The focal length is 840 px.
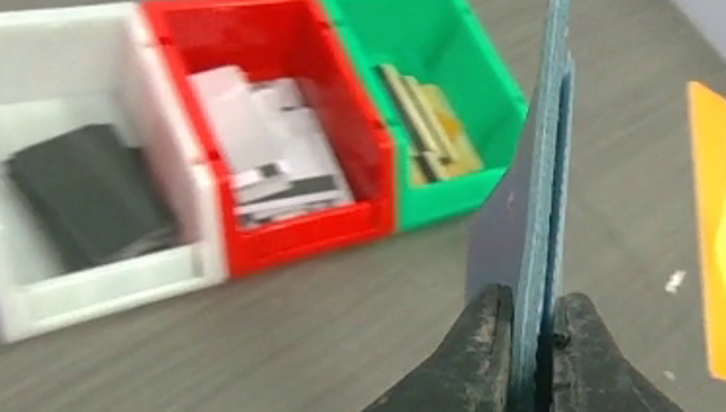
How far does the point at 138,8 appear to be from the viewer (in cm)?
56.5

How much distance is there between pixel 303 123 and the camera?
0.627 metres

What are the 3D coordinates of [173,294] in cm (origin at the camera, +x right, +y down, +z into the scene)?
(-10.7, 5.2, 52.7)

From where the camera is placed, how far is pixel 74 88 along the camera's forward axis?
593 mm

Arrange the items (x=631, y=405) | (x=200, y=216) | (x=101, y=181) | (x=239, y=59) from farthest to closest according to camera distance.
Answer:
(x=239, y=59) > (x=101, y=181) > (x=200, y=216) > (x=631, y=405)

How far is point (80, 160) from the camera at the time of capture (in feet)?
1.832

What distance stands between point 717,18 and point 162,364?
0.678 meters

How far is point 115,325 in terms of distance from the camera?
0.537 m

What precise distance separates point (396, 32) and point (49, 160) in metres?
0.270

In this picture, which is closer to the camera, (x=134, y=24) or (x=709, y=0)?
(x=134, y=24)

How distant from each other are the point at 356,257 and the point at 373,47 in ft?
0.590

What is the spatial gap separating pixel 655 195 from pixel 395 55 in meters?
0.262

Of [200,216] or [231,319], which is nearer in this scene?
[200,216]

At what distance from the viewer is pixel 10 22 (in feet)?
1.755

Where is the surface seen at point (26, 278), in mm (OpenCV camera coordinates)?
(-187, 42, 527)

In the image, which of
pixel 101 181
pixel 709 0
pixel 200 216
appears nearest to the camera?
pixel 200 216

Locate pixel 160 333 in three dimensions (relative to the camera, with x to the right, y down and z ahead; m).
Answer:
(-0.118, 0.077, 0.541)

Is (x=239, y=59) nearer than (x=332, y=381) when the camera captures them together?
No

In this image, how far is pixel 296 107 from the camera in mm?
634

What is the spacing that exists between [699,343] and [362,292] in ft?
0.933

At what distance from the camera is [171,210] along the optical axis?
55.7 centimetres

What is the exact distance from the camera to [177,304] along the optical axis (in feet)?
1.816

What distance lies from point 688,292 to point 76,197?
1.528ft
